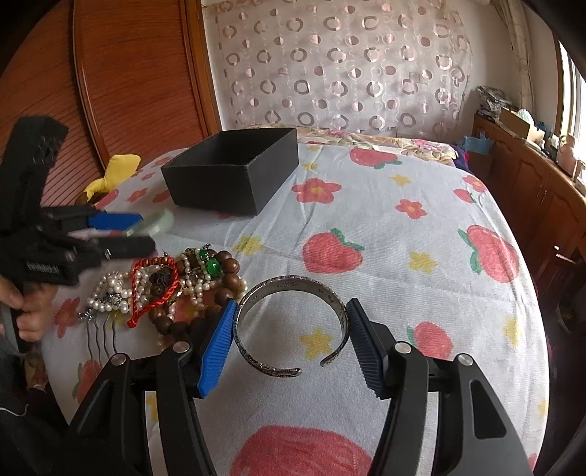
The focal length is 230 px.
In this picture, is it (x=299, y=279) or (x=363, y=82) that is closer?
(x=299, y=279)

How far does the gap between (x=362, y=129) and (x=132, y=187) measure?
1.945 metres

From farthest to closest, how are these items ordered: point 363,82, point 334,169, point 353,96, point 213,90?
1. point 213,90
2. point 353,96
3. point 363,82
4. point 334,169

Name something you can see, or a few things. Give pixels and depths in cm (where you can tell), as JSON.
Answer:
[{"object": "open silver cuff", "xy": [293, 284], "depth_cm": 12.9}, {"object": "white sheet", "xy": [385, 256], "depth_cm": 17.1}, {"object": "hair comb", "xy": [104, 324], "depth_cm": 14.0}, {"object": "yellow cloth", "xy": [115, 170], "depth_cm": 53.6}, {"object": "wooden wardrobe", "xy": [128, 73]}, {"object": "red cord bracelet", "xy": [137, 293]}]

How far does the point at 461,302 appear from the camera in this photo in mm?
130

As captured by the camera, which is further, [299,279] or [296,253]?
[296,253]

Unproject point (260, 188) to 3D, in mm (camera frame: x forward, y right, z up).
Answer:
(215, -30, 57)

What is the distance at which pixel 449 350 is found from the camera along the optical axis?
107 mm

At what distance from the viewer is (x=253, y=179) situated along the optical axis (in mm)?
198

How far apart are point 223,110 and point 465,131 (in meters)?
2.349

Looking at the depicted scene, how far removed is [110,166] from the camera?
51.4 cm

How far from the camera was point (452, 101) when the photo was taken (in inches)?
48.54

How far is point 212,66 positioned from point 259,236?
2386mm

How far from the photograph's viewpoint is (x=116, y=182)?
557 millimetres

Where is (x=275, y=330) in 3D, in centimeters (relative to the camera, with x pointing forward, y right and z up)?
(13.6, -1.0, -5.3)

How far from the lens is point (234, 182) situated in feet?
0.654

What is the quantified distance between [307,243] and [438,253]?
0.116 meters

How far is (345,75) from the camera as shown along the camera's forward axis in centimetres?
145.6
